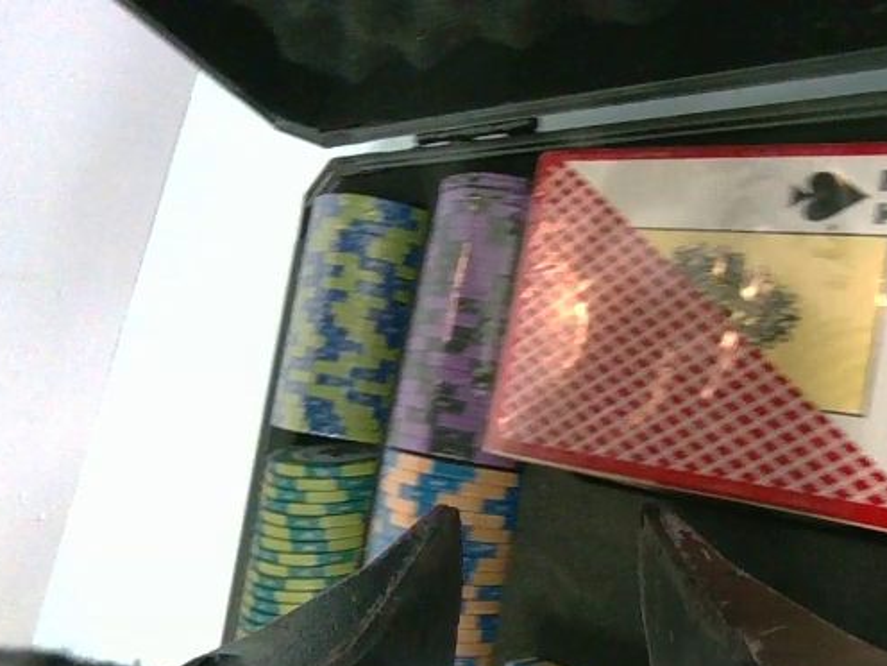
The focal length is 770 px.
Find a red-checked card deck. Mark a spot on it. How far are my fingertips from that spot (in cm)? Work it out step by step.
Where the fingertips would meet: at (549, 521), depth: about 14.9 cm
Red-checked card deck: at (769, 287), depth: about 13.8 cm
Ahead = object depth - fingertip depth = 13.8 - 14.9 = -1.1 cm
Right of the fingertips: about 4.0 cm
Down from the fingertips: about -4.3 cm
Distance = sqrt(ahead^2 + right^2 + down^2) = sqrt((-1.1)^2 + 4.0^2 + (-4.3)^2) = 6.0 cm
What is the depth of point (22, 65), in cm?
39.9
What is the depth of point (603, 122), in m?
0.18
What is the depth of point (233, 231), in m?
0.37
